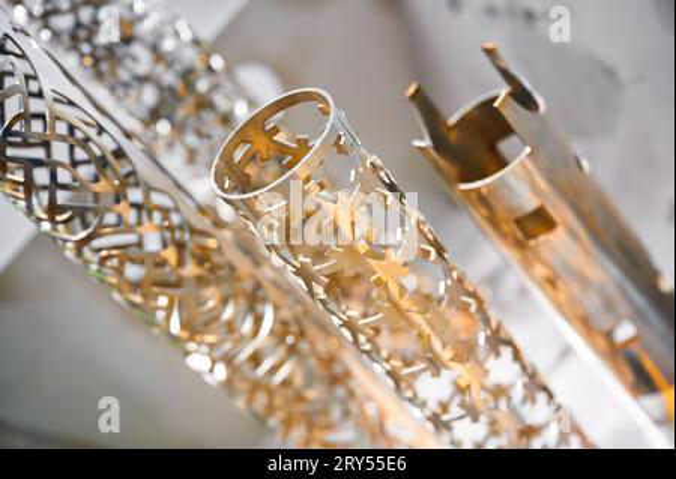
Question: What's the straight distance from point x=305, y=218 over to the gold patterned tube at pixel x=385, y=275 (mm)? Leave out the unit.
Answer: 39

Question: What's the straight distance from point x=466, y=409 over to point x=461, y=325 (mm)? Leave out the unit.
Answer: 40

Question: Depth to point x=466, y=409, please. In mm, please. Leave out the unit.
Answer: 478

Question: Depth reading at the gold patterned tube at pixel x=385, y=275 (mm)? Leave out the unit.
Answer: 416

